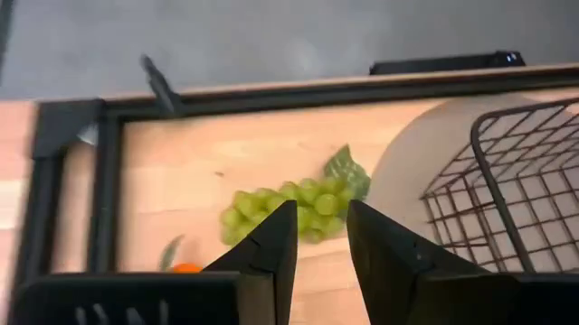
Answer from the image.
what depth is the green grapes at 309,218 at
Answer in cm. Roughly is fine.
Maybe 29 centimetres.
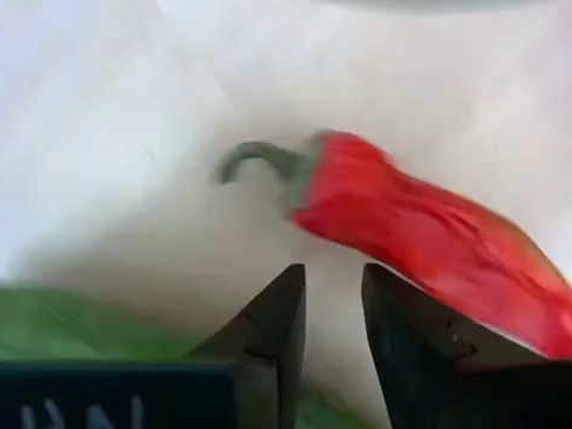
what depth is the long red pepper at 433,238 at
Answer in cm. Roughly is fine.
Maybe 13 centimetres.
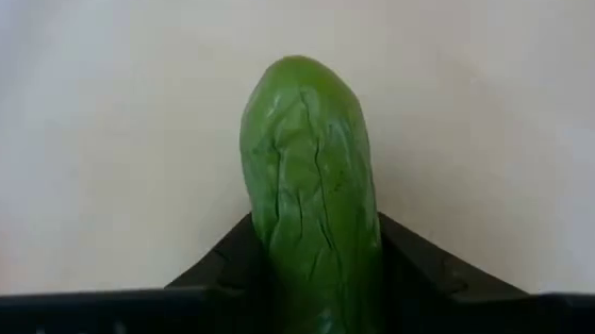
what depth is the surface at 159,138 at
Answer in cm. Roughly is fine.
Maybe 12 centimetres.
